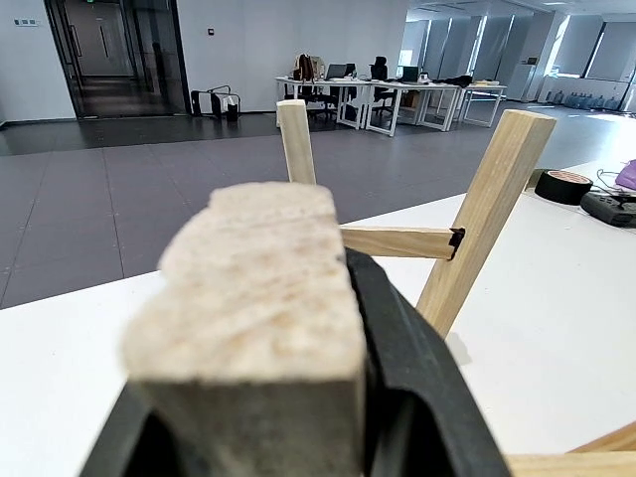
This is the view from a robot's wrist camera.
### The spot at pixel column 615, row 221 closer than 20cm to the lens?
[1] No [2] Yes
1

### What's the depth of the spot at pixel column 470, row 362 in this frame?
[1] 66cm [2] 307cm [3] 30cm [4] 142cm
3

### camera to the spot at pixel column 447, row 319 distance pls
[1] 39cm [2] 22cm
2

